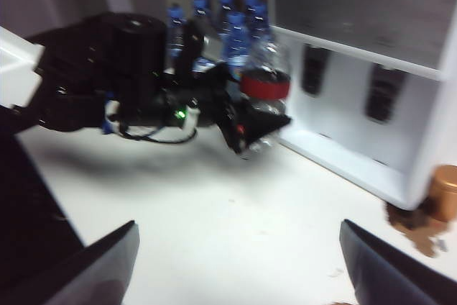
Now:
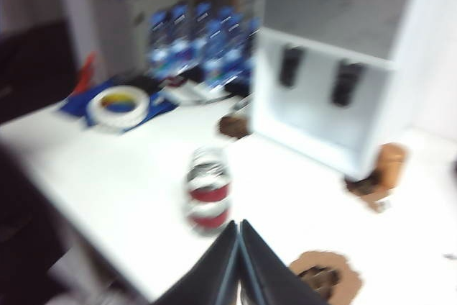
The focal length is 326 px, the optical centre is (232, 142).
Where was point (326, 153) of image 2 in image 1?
[363, 173]
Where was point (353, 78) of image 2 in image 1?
[391, 88]
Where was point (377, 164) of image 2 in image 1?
[429, 190]
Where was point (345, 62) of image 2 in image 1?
[379, 68]
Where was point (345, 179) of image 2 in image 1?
[388, 208]
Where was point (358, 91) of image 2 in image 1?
[400, 103]
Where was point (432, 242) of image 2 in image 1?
out of view
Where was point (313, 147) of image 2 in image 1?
[347, 164]
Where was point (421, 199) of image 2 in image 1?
out of view
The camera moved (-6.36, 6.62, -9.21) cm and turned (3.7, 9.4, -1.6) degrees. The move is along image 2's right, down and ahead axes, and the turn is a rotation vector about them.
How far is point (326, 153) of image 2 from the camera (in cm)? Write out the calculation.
Same point in image 1: (363, 173)
Lens distortion: small
With the camera's turn undone = (363, 173) rotated by (-3.7, -9.4, 1.6) degrees = (304, 195)
Shift in y = 195 - 153 = 42 px
Pixels from centre = 195 - 142 = 53 px
Depth = (focal length * move down - pixels from centre * move ahead) / shift = (326 * 6.62 - 53 * (-9.21)) / 42 = (2158.12 - (-488.13)) / 42 = 2646.25 / 42 = 63.0 cm
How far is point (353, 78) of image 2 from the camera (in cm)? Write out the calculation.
Same point in image 1: (391, 88)
Lens distortion: small
With the camera's turn undone = (391, 88) rotated by (-3.7, -9.4, 1.6) degrees = (329, 116)
Shift in y = 116 - 78 = 38 px
Pixels from centre = 116 - 142 = -26 px
Depth = (focal length * move down - pixels from centre * move ahead) / shift = (326 * 6.62 - (-26) * (-9.21)) / 38 = (2158.12 - 239.46) / 38 = 1918.66 / 38 = 50.5 cm
